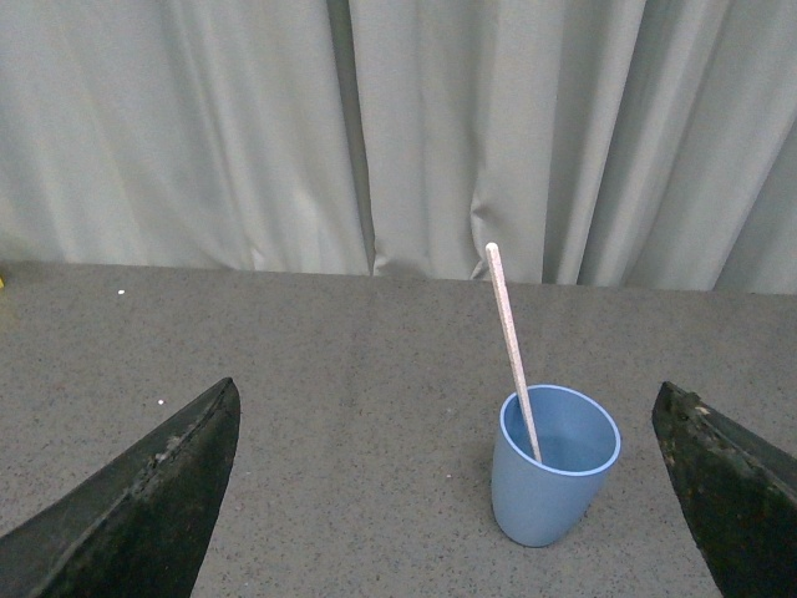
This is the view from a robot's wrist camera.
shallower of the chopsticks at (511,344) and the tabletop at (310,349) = chopsticks
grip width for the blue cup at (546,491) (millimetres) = 73
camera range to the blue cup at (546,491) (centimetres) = 32
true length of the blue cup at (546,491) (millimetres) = 119
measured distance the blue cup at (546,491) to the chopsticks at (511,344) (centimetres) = 10
